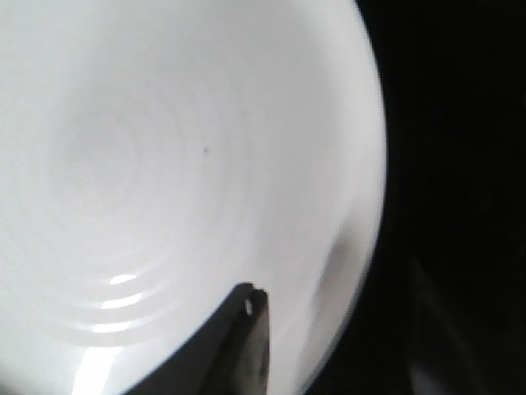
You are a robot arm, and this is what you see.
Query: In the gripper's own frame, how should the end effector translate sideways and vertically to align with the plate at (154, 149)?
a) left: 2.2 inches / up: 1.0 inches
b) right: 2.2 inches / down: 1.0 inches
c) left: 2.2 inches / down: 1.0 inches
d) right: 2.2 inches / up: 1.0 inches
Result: a)
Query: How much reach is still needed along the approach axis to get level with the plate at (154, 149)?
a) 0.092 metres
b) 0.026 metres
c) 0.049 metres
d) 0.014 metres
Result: c)
